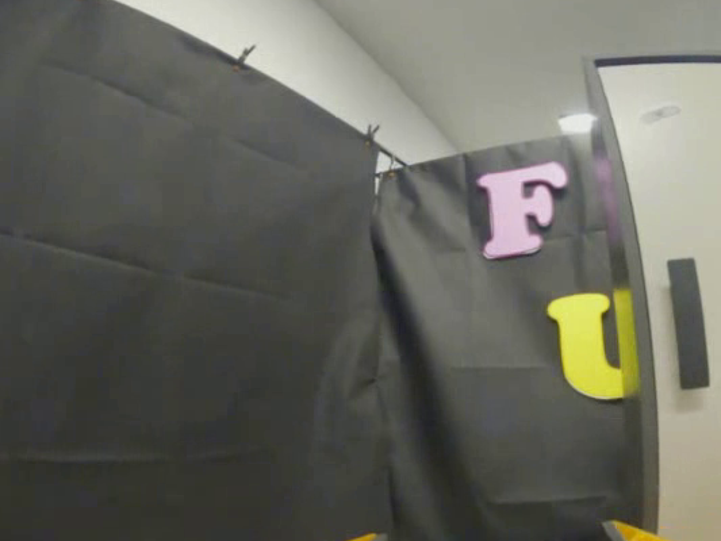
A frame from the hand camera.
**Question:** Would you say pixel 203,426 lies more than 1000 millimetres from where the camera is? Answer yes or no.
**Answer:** No

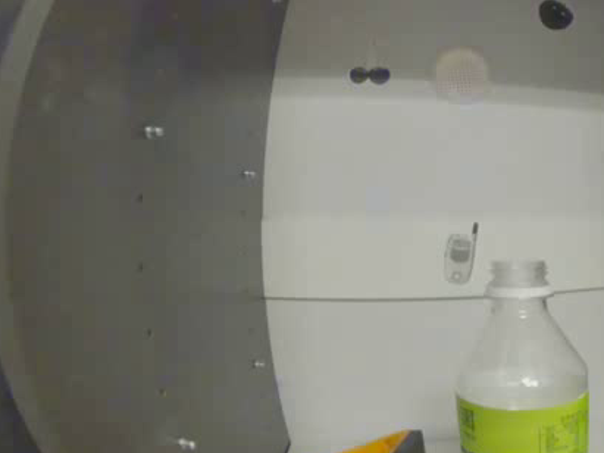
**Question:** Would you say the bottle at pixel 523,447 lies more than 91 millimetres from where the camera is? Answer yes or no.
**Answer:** Yes

